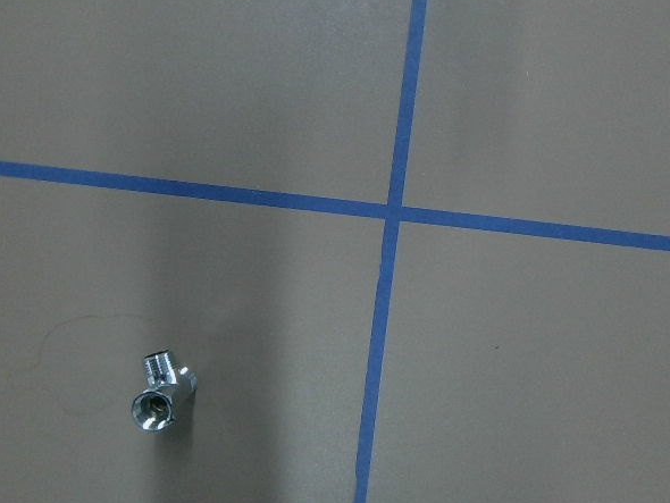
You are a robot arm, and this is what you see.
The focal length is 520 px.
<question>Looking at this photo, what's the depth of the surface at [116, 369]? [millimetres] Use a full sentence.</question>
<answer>Seen from the camera, the surface at [116, 369] lies at a depth of 364 mm.</answer>
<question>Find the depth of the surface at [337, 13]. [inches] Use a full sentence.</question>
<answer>From the viewpoint of this photo, the surface at [337, 13] is 14 in away.</answer>
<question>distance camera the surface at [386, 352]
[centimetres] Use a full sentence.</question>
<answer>The range from the camera to the surface at [386, 352] is 36 cm.</answer>
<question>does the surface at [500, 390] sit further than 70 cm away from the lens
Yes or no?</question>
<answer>No</answer>
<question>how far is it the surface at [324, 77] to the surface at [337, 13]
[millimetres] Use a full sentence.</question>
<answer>Measured in 3D, the distance from the surface at [324, 77] to the surface at [337, 13] is 44 mm.</answer>
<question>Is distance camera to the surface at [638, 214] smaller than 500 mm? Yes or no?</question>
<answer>Yes</answer>
